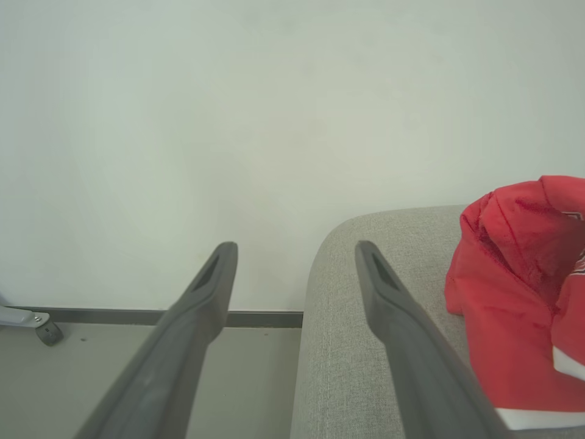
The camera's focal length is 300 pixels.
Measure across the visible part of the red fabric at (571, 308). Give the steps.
True span ≈ 13.3 cm
Edge pixels: (571, 177), (571, 411)
Span in pixels = 411 − 177 = 234 px
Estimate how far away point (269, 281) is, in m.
0.632
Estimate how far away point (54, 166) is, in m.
0.528
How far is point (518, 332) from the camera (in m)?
0.192
